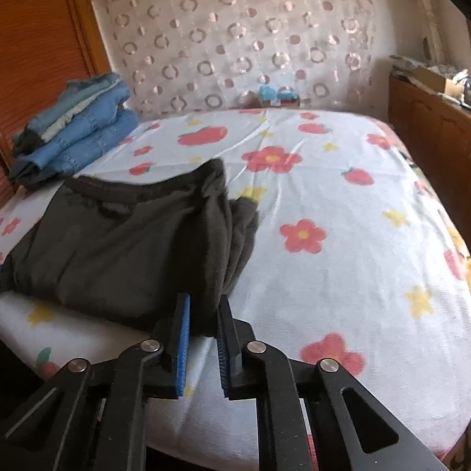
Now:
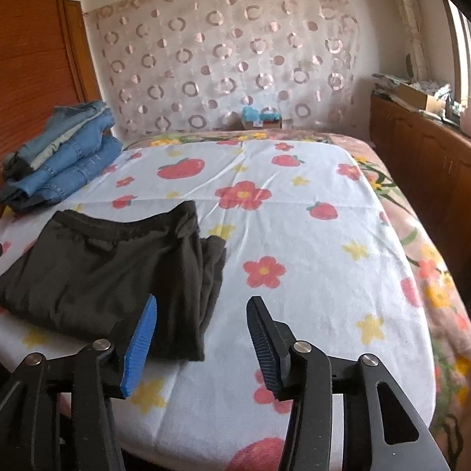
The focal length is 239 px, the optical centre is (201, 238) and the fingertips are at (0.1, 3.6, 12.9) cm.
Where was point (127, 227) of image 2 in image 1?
[146, 189]
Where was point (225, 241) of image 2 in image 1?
[256, 204]
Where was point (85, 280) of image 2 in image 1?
[97, 248]
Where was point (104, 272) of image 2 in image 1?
[119, 237]
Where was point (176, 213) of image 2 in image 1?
[203, 170]
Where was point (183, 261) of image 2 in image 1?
[207, 223]
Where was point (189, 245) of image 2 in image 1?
[216, 206]
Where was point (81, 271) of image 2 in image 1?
[92, 238]
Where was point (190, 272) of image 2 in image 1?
[216, 235]
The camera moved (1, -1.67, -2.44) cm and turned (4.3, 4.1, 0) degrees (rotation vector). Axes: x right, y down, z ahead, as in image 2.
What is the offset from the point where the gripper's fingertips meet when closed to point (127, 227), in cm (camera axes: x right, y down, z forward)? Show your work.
Match in image 1: (146, 189)
Lens distortion: small
With the camera's turn undone = (146, 189) rotated by (-4.3, -4.1, 0) degrees = (128, 207)
Parallax in y = 207 - 227 = -20 px
Pixels from centre = 207 - 238 = -31 px
Depth = (focal length × move down - pixels from centre × move ahead) / parallax = (239 × (-1.67) - (-31) × (-2.44)) / (-20) = (-399.13 - 75.64) / (-20) = -474.77 / (-20) = 23.7 cm
Right of the camera ≈ -7.6 cm
Down from the camera ≈ -1.2 cm
Offset = (right, down, depth) - fingertips = (-7.6, -1.2, 23.7) - (0.1, 3.6, 12.9) = (-7.7, -4.8, 10.8) cm
Between the fingers? no
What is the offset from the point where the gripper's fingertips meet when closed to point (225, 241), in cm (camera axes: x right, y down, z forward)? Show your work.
Match in image 1: (256, 204)
Lens distortion: too large to triangulate
Depth ≈ 20.9 cm
Right of the camera = (x - centre x) × depth / focal length = (225 - 201) × 20.9 / 239 = 2.1 cm
Down from the camera = (y - centre y) × depth / focal length = (241 - 238) × 20.9 / 239 = 0.3 cm
Offset = (right, down, depth) - fingertips = (2.1, 0.3, 20.9) - (0.1, 3.6, 12.9) = (2.0, -3.3, 8.0) cm
Between the fingers? no
